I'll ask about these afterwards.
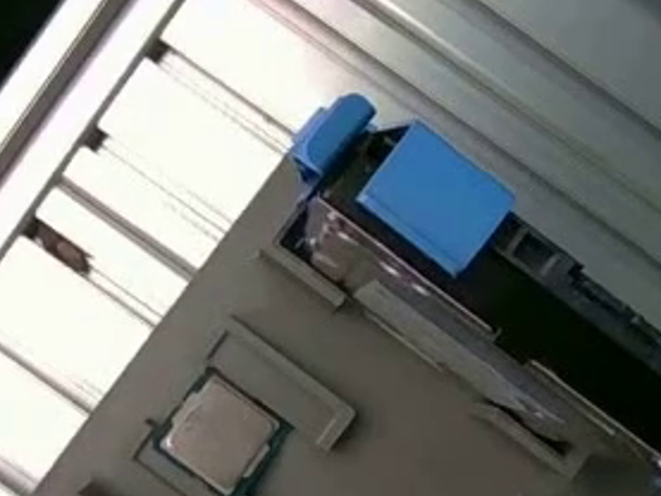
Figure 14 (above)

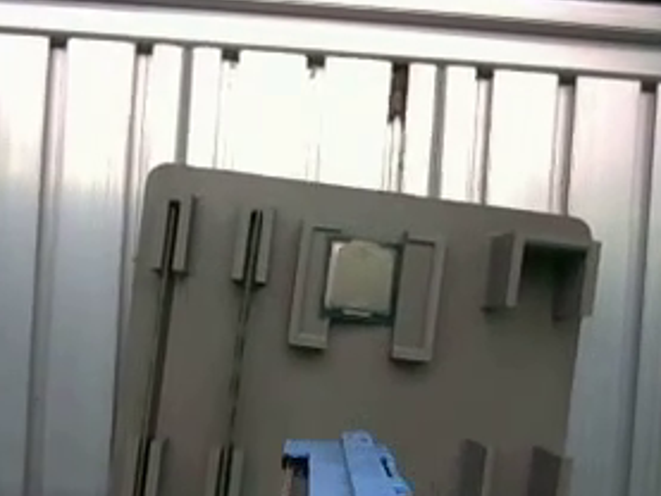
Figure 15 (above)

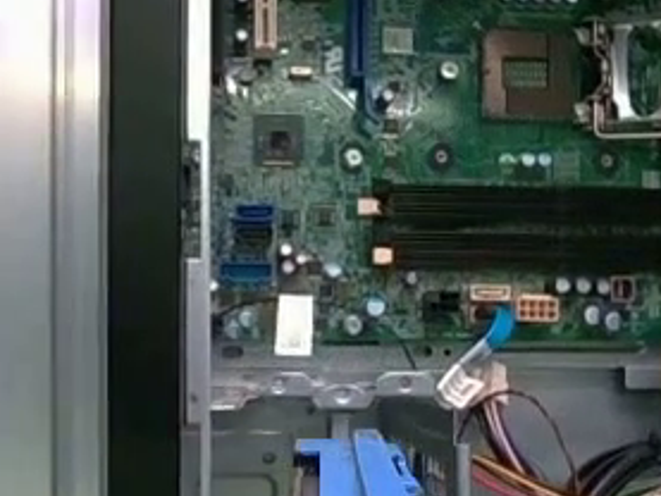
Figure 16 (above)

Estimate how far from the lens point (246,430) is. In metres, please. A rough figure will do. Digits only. 0.41
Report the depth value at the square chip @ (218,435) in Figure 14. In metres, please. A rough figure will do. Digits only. 0.32
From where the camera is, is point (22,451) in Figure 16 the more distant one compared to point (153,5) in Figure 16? yes
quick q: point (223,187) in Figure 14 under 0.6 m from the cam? yes
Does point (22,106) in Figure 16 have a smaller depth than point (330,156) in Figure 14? no
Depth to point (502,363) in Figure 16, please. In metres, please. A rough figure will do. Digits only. 0.42
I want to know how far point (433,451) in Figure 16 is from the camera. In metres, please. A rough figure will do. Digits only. 0.29
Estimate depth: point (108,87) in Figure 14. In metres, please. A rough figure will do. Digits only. 0.35
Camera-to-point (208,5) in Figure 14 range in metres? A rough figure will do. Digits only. 0.35
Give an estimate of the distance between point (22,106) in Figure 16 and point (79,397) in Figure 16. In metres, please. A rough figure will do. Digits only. 0.13
